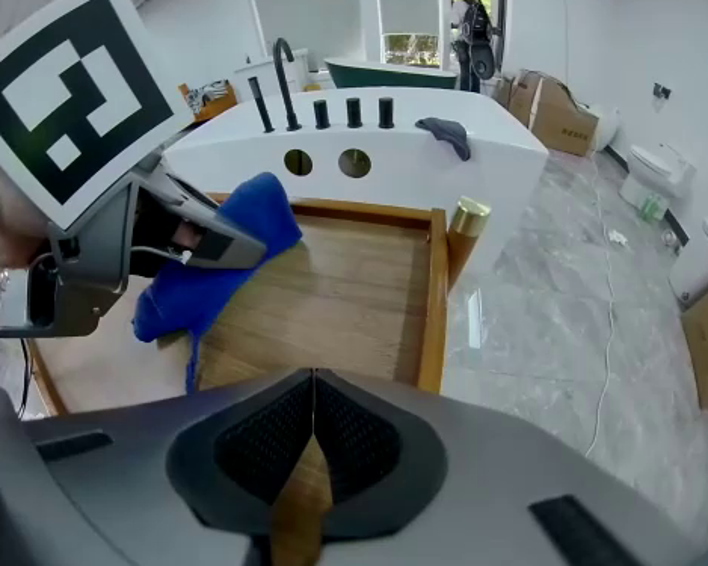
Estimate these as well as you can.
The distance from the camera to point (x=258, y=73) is 222 cm.
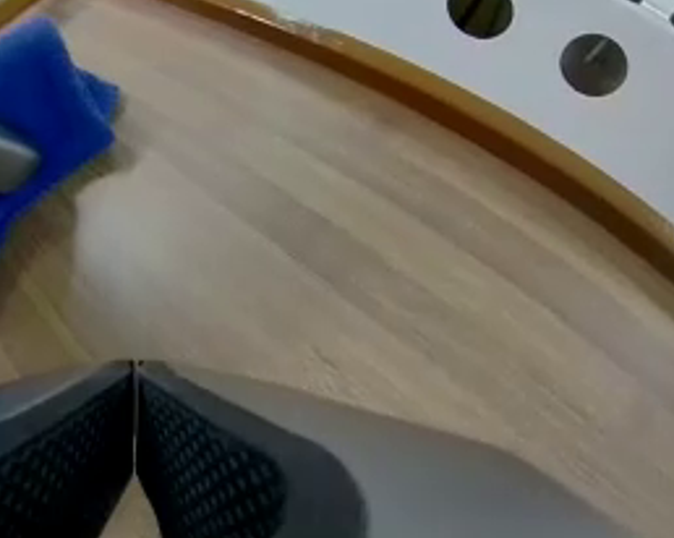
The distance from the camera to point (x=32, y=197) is 13 cm.
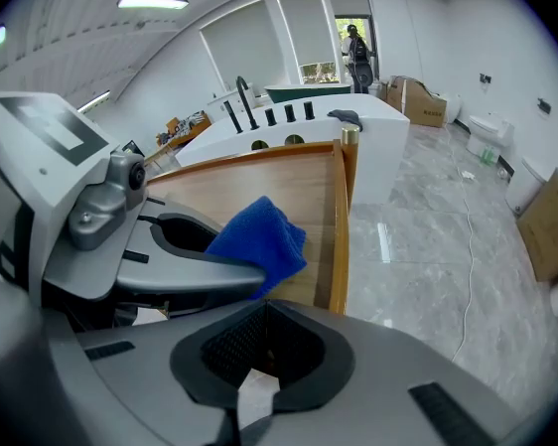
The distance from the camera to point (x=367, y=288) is 67 cm.
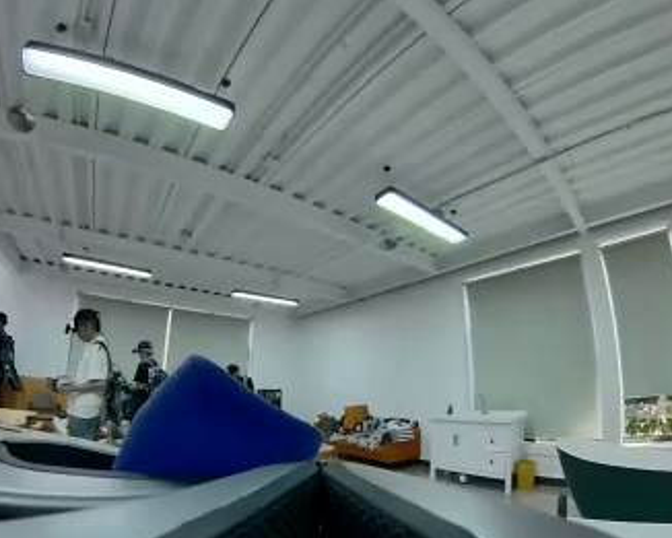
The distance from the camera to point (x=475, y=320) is 394 cm.
